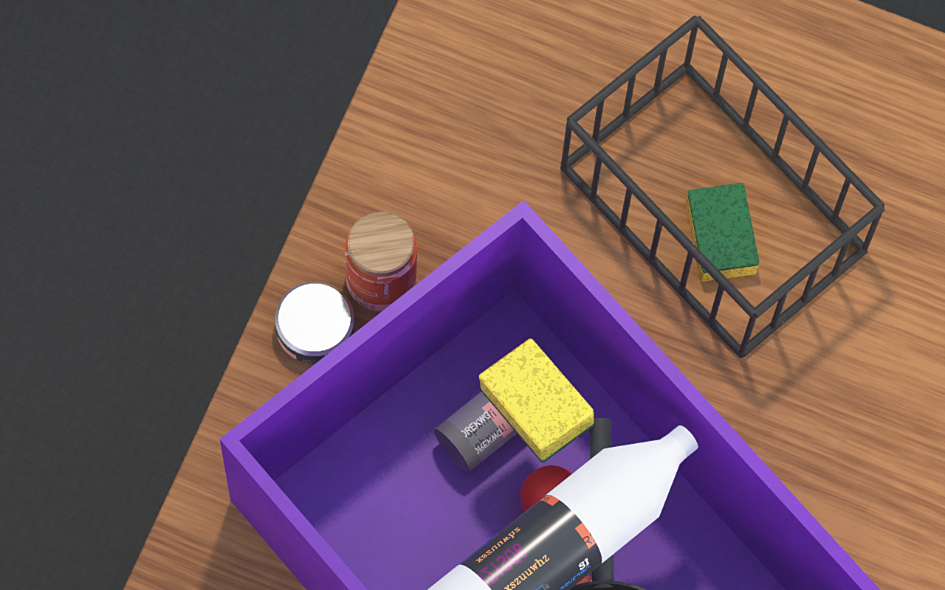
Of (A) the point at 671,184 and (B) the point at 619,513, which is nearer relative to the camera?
(B) the point at 619,513

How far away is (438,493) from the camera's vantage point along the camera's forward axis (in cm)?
330.4

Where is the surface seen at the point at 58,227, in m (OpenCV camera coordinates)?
(-0.580, -0.095, 4.355)

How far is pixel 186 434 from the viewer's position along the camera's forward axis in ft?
13.961

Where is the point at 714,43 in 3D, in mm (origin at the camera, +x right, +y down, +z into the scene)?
(261, -271, 3352)

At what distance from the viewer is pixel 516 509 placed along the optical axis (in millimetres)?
3301

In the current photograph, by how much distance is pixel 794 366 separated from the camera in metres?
3.366

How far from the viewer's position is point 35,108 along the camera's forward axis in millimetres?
4416

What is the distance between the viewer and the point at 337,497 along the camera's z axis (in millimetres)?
3300

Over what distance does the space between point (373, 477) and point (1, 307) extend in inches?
45.53

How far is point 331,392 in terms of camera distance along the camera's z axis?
319.3 cm

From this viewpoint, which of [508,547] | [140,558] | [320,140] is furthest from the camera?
[320,140]

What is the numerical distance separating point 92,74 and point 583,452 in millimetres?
1381

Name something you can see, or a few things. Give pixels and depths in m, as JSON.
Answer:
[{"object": "sponge", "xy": [723, 229], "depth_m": 3.382}, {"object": "jar", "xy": [380, 259], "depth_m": 3.270}]

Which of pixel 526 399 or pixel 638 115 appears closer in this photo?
pixel 526 399

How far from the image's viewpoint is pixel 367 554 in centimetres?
328.0

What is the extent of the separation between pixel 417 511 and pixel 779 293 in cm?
44.7

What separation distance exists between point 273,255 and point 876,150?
1.157 metres
